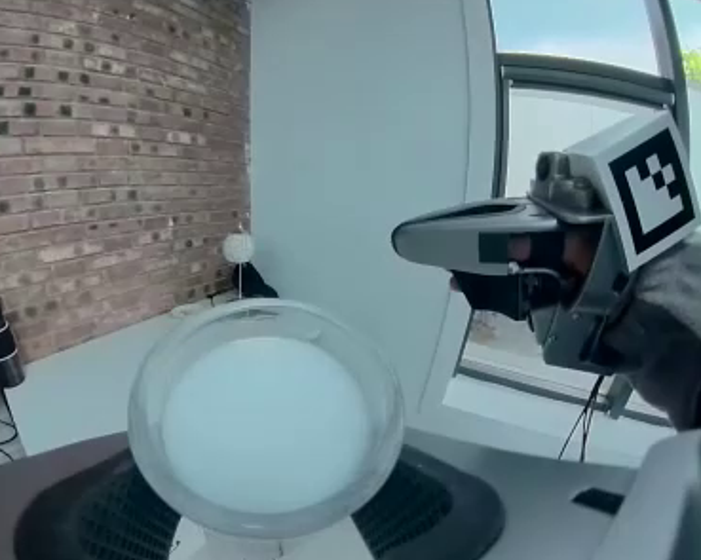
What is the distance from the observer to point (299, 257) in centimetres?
140.4

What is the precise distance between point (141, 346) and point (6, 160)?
741mm

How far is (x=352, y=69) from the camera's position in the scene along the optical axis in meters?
1.110

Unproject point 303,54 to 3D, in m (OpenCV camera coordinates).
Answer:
(-0.157, -1.065, 1.154)

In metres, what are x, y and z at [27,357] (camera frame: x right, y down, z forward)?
(-0.983, 0.250, 0.511)

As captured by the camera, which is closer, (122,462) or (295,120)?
(122,462)

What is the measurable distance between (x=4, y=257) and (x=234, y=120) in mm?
1153

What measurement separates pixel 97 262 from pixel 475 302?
3.506ft

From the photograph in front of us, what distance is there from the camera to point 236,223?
1381mm

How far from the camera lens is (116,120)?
69.1 cm

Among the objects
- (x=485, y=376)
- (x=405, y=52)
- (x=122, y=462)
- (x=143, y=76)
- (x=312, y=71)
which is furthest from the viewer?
(x=485, y=376)

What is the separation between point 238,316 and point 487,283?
8.57 inches

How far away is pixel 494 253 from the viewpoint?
17.7cm

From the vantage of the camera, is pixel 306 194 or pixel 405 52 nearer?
pixel 405 52

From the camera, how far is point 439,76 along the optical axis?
1007 millimetres

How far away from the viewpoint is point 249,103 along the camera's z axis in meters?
1.296

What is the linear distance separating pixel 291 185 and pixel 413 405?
121.8 centimetres

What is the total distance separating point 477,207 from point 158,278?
3.777 ft

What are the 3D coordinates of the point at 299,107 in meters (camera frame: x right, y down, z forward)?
(-0.200, -0.814, 1.228)

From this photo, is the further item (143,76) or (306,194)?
(306,194)

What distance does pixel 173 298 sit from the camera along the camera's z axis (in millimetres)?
1078

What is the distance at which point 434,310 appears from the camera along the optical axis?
1.237 metres

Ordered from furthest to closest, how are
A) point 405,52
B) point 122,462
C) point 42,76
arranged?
point 405,52
point 42,76
point 122,462
